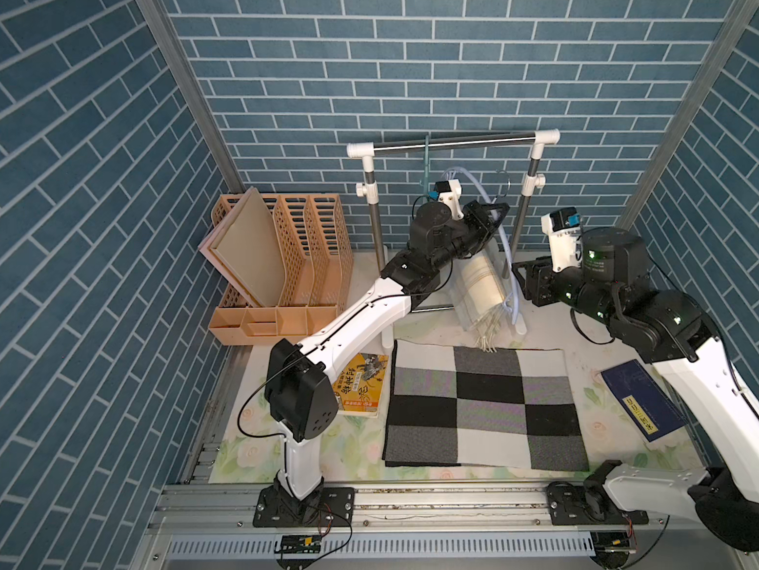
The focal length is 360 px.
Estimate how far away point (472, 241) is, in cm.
64.6
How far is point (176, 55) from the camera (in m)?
0.781
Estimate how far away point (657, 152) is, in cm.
98.5
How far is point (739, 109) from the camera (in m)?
0.759
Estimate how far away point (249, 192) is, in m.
0.952
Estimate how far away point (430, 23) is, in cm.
76.1
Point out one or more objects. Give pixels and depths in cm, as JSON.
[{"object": "beige folder board", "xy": [246, 242], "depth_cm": 94.9}]
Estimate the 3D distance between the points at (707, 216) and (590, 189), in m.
0.310
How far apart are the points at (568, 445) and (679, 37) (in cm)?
94.0
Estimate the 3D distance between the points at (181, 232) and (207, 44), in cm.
41.7
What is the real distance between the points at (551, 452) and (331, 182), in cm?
92.0
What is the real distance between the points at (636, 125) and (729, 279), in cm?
44.6
